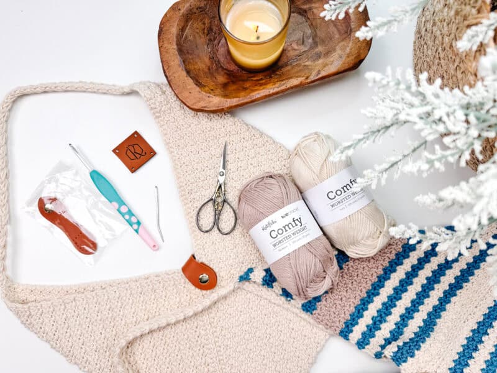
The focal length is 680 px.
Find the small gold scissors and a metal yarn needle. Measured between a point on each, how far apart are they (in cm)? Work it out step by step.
Small gold scissors: pixel (218, 201), depth: about 79.2 cm
Metal yarn needle: pixel (158, 212), depth: about 79.8 cm
Offset in the image plane: about 7.3 cm
Depth offset = 79.8 - 79.2 = 0.6 cm
Total distance = sqrt(offset in the image plane^2 + depth offset^2) = sqrt(7.3^2 + 0.6^2) = 7.3 cm
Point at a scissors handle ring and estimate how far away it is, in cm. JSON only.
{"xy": [213, 219], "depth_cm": 79.1}
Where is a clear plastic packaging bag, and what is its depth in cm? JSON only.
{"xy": [75, 212], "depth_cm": 80.4}
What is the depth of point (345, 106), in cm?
80.2
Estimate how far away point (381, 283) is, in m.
0.780
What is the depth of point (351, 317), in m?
0.774
